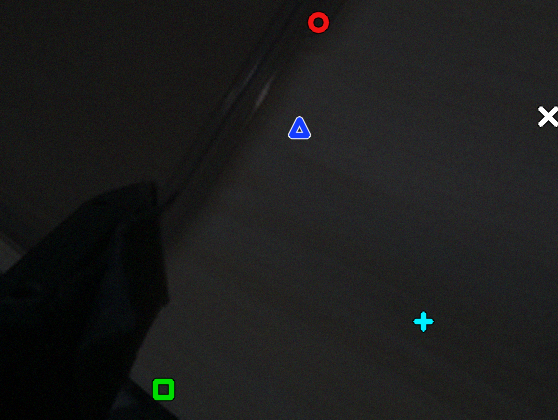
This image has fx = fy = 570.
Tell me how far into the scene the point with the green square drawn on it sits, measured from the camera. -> Around 16.4 cm.
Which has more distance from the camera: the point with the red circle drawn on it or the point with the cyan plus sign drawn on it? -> The point with the red circle drawn on it.
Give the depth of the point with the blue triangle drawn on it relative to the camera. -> Around 17.1 cm.
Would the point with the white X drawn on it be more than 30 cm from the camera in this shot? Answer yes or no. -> No.
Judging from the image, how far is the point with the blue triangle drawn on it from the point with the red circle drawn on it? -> Around 3.8 cm.
